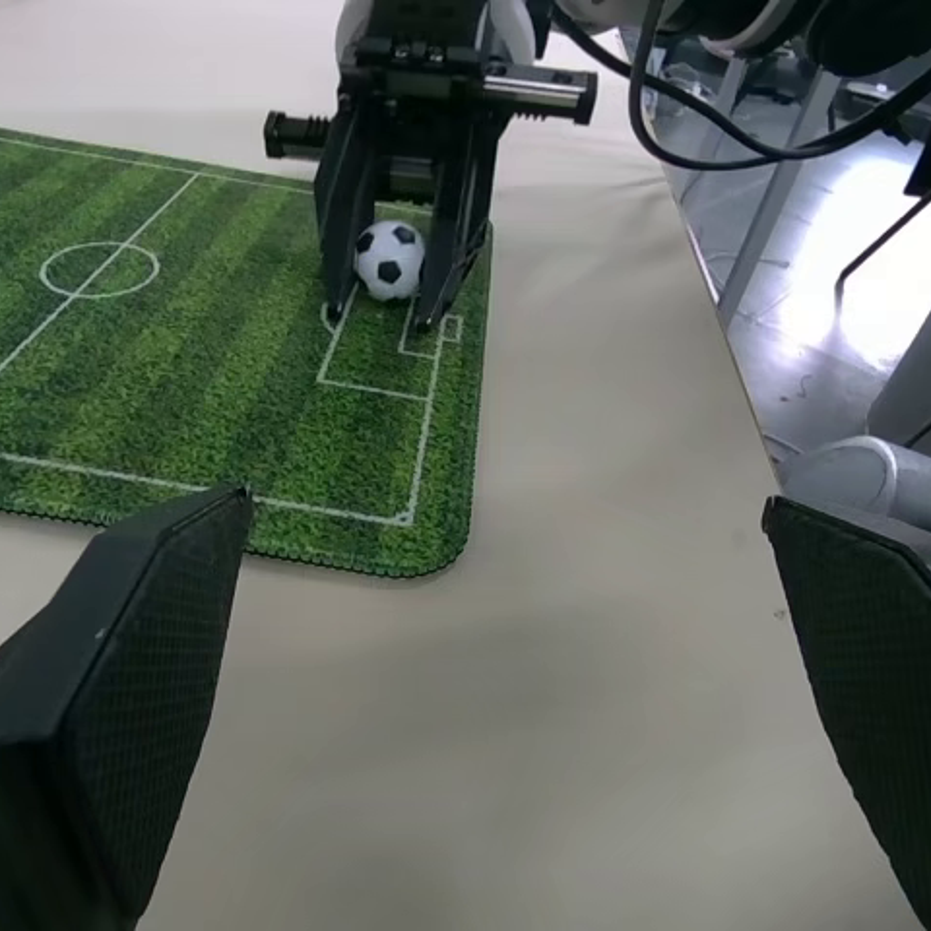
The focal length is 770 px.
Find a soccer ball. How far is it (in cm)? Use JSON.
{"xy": [388, 247], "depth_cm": 22.3}
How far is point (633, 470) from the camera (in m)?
0.19
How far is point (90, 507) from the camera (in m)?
0.15
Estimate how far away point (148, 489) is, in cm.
15.7
